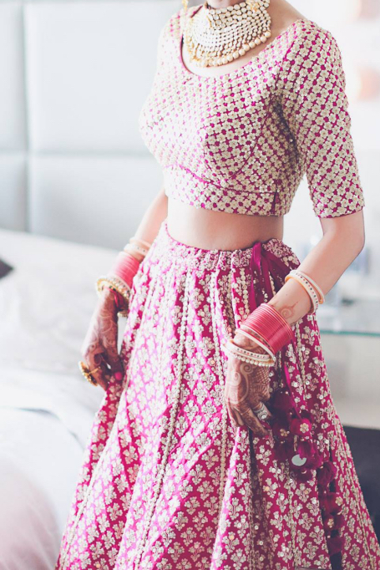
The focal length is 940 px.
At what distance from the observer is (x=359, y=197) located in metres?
1.31

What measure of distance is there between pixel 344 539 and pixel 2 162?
1.66 meters

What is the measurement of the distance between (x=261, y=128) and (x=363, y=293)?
1.26 m

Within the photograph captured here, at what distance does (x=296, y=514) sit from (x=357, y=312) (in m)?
1.11

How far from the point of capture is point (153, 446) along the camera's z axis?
1364mm

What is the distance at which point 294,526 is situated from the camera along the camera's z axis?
133 cm

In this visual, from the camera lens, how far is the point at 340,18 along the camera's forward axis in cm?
237

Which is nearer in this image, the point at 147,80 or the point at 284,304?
the point at 284,304

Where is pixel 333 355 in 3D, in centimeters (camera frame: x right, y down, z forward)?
(38, 19, 251)

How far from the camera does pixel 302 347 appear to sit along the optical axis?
54.6 inches

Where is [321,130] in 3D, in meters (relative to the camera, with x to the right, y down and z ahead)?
(0.18, -0.21, 1.26)

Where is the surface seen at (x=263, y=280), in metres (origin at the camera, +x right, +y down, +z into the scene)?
(0.11, -0.01, 1.37)

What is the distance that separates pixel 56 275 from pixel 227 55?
1.14 meters

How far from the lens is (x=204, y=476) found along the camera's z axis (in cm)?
131

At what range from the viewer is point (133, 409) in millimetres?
1459

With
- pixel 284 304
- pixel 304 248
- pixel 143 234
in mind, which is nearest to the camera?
pixel 284 304

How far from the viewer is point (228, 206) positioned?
4.49 ft

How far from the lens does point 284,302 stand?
127 cm

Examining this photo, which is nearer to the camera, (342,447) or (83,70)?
(342,447)

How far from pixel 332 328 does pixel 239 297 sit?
948mm

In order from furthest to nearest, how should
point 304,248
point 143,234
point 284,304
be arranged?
1. point 304,248
2. point 143,234
3. point 284,304

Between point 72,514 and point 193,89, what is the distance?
2.32ft
